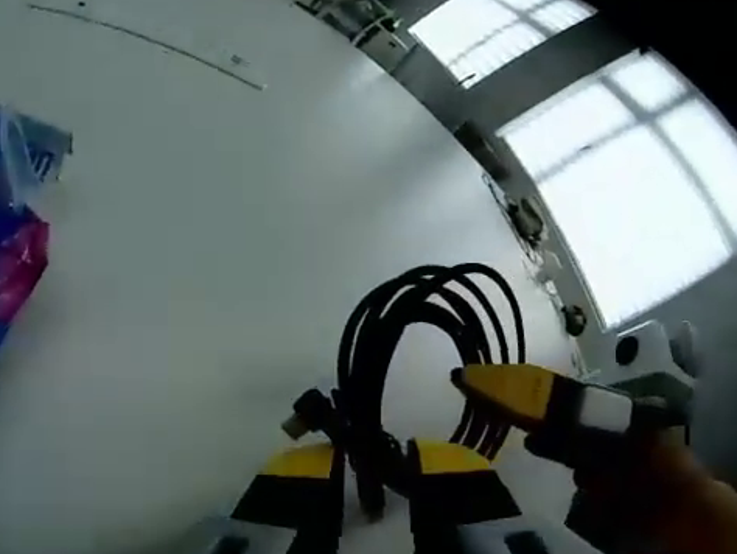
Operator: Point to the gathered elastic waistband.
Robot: The camera can't see the gathered elastic waistband from here.
Operator: Of pixel (461, 64) and pixel (271, 178), which lies nearer to the camera?
Robot: Pixel (271, 178)
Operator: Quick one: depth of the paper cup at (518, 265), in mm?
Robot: I'd need a view that shows the paper cup, and this one doesn't.
